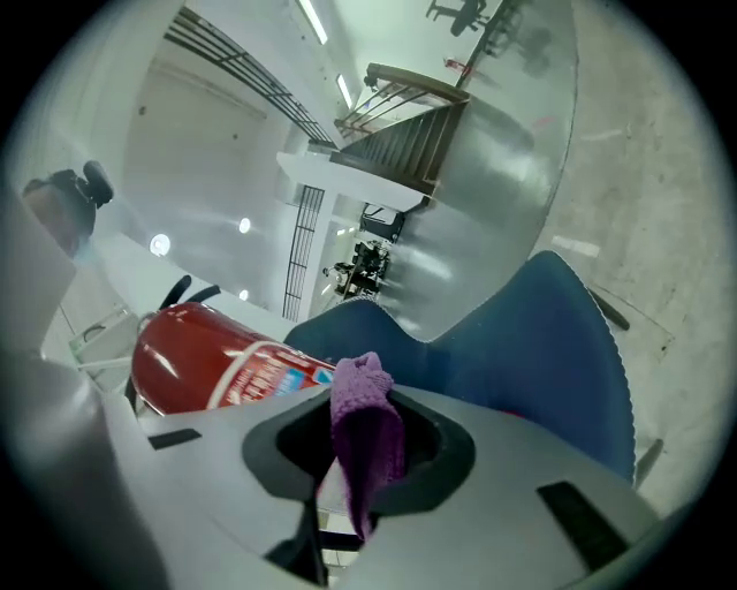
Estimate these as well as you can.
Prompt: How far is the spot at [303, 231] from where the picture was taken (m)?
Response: About 6.0 meters

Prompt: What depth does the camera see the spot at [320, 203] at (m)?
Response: About 5.5 meters

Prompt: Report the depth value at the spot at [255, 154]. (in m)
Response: About 4.2 meters

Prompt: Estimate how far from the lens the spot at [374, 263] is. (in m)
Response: About 4.4 meters

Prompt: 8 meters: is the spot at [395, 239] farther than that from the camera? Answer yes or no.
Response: No

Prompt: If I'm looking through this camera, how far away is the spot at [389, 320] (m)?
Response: About 0.4 meters

